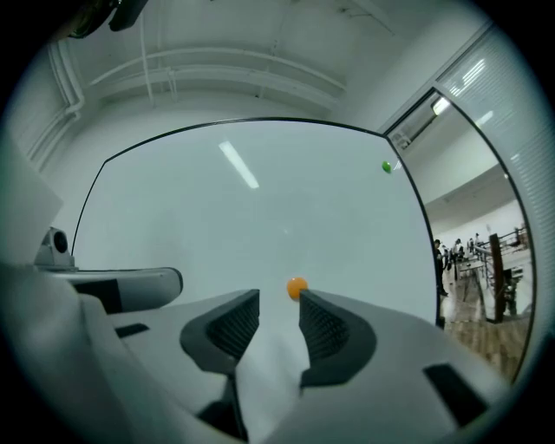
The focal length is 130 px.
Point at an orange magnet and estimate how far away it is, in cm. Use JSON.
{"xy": [297, 286], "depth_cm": 17.5}
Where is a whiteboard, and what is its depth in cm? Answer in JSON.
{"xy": [260, 200], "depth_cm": 22.2}
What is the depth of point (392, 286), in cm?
17.8
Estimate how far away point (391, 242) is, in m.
0.206
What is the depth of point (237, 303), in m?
0.076
